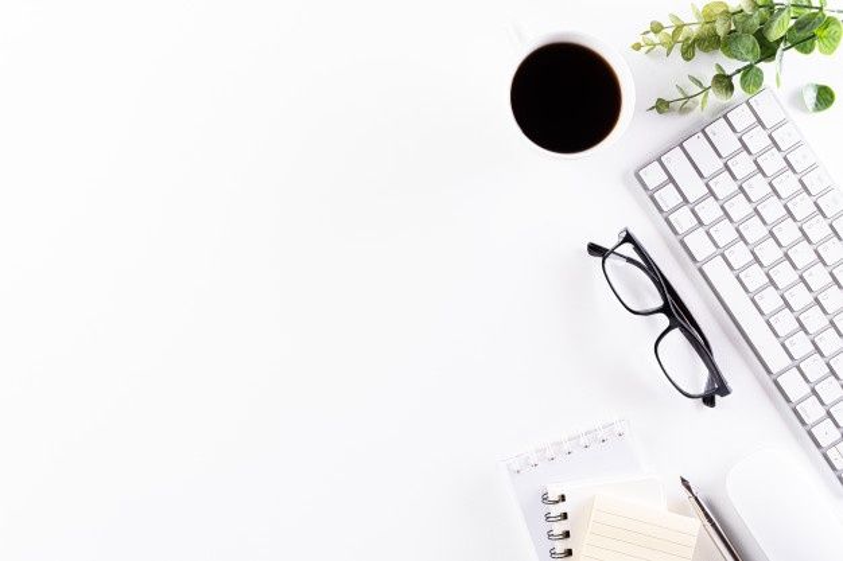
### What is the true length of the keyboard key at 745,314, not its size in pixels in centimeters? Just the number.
9.1

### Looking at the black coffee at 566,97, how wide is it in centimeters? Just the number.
7.6

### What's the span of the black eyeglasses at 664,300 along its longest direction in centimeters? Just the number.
13.6

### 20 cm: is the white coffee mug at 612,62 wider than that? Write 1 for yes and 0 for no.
0

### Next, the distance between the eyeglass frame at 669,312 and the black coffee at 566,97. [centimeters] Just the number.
17.4

